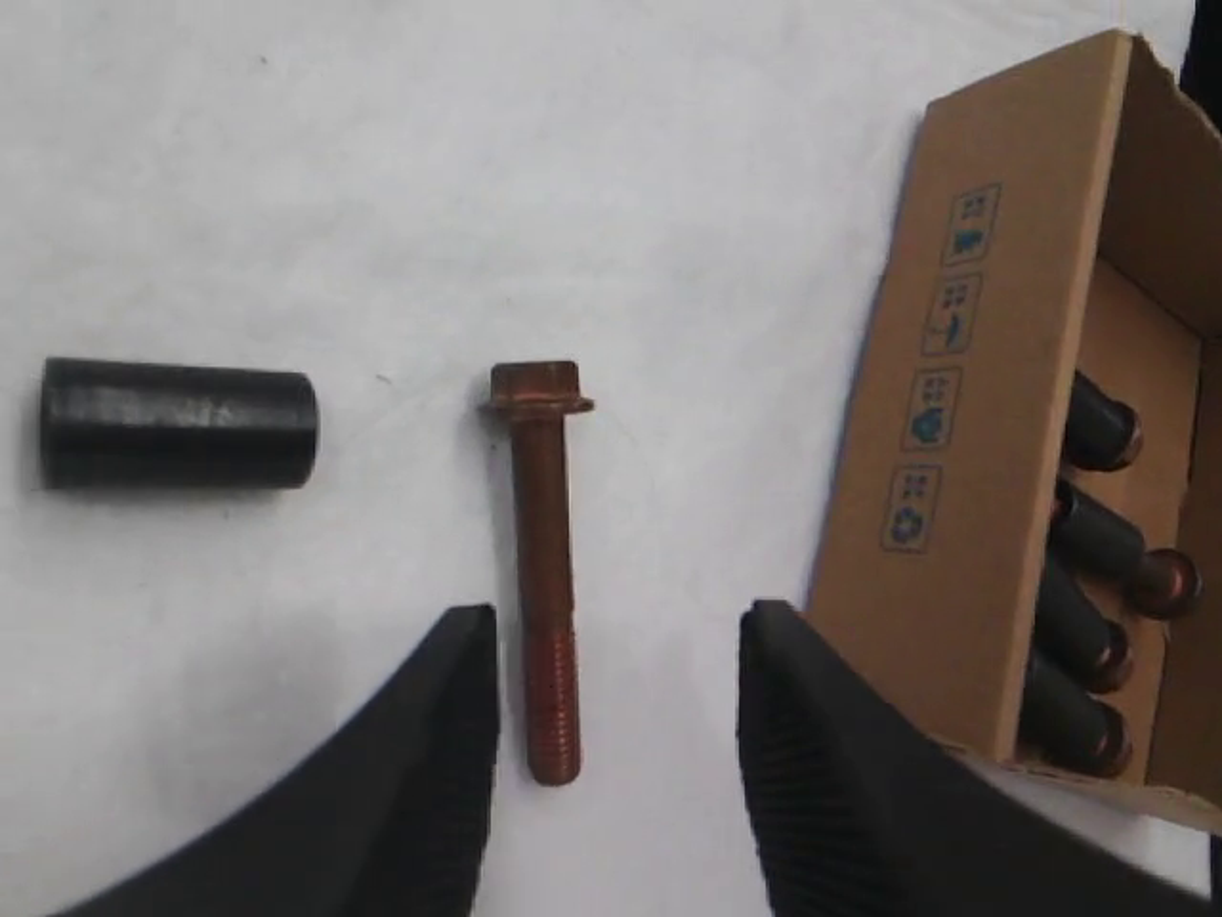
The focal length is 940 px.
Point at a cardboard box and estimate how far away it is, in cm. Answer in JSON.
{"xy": [974, 440], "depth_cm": 18.6}
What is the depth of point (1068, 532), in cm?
23.4
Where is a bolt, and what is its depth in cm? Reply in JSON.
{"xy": [543, 572], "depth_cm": 16.2}
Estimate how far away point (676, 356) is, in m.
0.191
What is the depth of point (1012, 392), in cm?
18.2
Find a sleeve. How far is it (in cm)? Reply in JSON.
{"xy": [176, 425], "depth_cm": 13.0}
